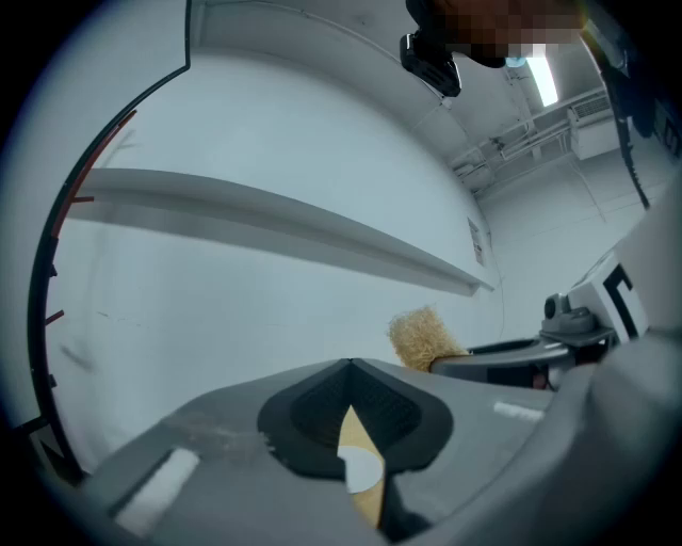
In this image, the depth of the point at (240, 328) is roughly 47.8 centimetres.
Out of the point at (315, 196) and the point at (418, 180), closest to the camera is the point at (315, 196).
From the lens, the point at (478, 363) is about 8.6 centimetres away.
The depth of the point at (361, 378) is 9.4 centimetres.
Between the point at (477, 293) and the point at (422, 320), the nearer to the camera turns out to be the point at (422, 320).
